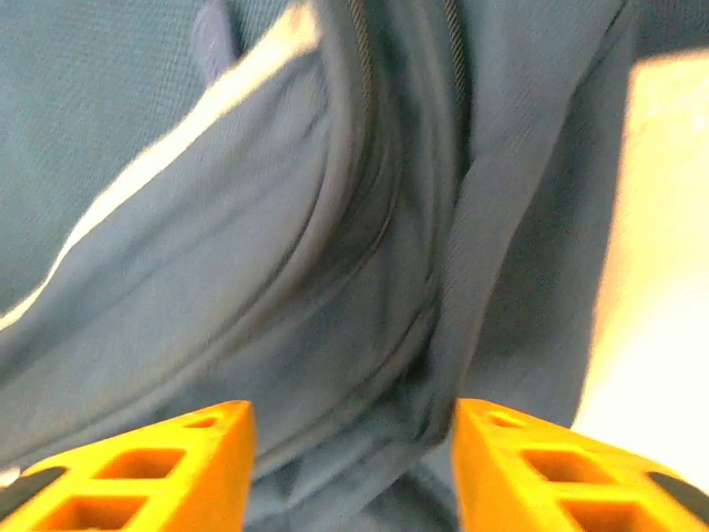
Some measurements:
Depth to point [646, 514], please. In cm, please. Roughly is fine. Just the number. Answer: 6
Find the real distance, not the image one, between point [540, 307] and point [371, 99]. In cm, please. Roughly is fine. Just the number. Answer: 7
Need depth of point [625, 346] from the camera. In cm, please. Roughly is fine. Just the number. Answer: 13
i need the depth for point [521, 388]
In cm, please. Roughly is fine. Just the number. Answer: 12
